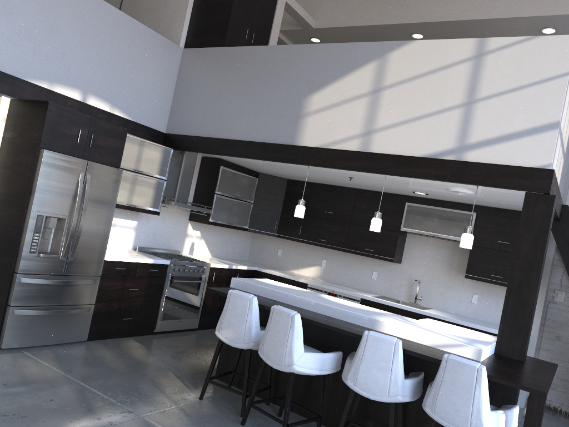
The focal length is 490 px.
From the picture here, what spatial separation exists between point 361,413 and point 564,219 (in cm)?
325

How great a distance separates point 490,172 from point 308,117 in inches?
75.9

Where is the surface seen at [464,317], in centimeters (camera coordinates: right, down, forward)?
(222, 119, 609)

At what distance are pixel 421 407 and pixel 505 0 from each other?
5.08 meters

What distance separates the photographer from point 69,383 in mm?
3828

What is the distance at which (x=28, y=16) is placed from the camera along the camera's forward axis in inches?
181

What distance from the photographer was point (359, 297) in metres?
6.34

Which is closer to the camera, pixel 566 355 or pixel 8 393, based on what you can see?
pixel 8 393

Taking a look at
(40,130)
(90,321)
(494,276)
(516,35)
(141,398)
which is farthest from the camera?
(516,35)

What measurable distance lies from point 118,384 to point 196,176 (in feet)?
11.3

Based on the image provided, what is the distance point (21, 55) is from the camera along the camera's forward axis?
4.60 metres

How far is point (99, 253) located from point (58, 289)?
0.52 metres

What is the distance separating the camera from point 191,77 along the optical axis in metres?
6.10

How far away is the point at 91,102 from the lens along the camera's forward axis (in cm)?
528

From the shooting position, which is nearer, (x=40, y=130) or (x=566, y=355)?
(x=40, y=130)

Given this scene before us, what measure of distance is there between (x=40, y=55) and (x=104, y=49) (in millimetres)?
745

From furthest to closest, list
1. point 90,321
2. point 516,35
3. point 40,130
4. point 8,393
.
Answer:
point 516,35, point 90,321, point 40,130, point 8,393

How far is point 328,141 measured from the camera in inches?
196

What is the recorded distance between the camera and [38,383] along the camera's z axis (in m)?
3.70

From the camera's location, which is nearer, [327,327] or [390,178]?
[327,327]

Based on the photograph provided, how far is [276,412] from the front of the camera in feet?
13.4

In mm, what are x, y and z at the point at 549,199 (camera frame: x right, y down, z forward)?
(2086, -172, 3882)

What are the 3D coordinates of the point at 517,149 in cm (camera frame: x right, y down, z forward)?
(191, -59, 406)
